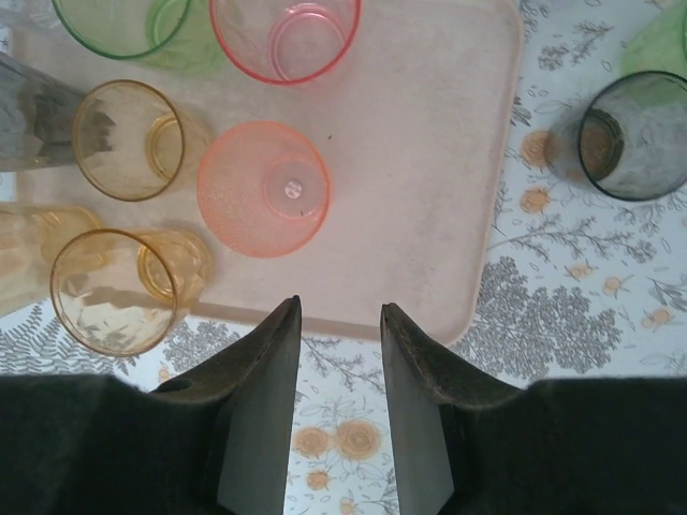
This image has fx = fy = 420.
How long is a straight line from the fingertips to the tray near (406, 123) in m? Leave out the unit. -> 0.212
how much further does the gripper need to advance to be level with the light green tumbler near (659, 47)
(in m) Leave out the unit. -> 0.227
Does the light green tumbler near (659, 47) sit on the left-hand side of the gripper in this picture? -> nope
